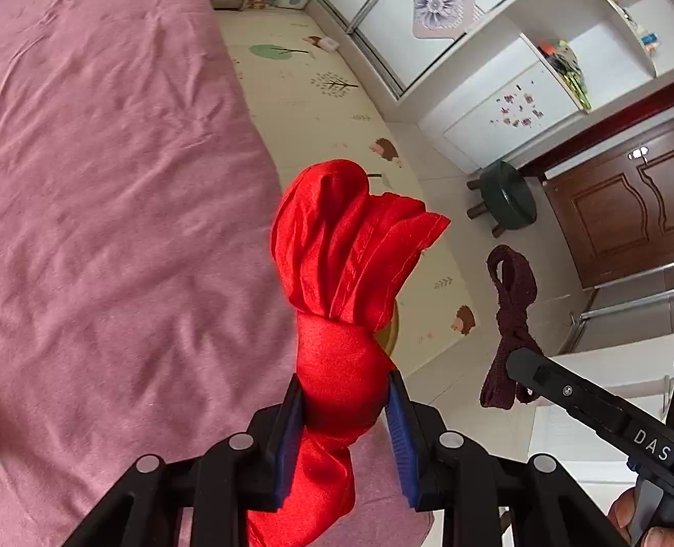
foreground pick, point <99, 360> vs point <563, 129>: point <99, 360>
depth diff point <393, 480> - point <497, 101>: -31.5 inches
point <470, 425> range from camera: 41.1 inches
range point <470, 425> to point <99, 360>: 48.1 inches
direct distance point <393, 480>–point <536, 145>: 64.0 inches
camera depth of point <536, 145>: 50.0 inches
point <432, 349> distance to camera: 40.8 inches
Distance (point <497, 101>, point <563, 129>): 15.9 inches
